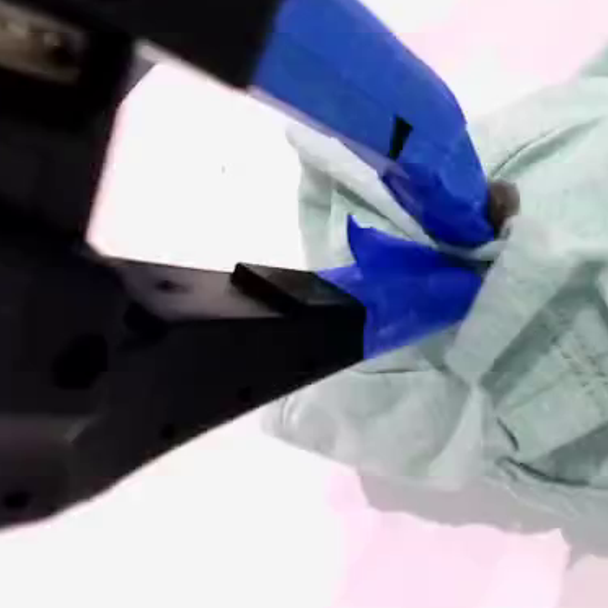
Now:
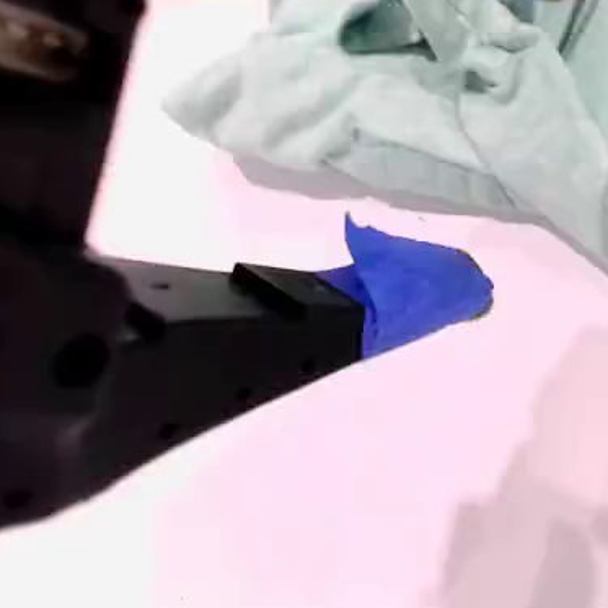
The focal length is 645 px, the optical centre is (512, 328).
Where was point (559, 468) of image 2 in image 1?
out of view
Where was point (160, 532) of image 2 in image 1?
out of view
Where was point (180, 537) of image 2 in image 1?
out of view
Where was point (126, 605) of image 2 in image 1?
out of view
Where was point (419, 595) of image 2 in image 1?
out of view
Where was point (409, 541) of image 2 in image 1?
out of view
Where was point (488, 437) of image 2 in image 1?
out of view
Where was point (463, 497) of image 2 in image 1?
out of view
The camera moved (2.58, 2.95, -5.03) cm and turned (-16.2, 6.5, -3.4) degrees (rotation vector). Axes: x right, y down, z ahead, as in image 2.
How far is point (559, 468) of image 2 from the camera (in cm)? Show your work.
Match in image 1: out of view, so can't triangulate
Estimated depth ≈ 14.7 cm
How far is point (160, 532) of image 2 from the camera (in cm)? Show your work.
Match in image 1: out of view, so can't triangulate
Estimated depth ≈ 24.8 cm
